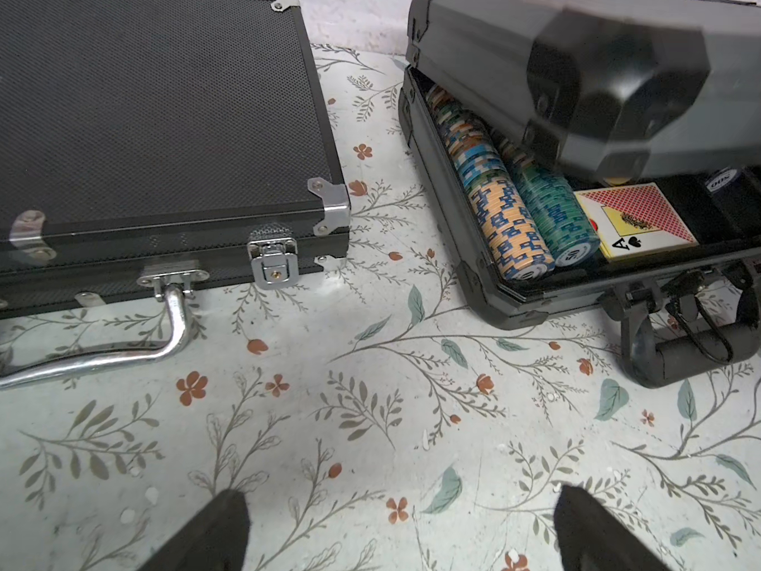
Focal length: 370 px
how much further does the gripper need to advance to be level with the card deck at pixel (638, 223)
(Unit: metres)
0.213
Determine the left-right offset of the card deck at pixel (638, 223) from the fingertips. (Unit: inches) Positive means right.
6.8
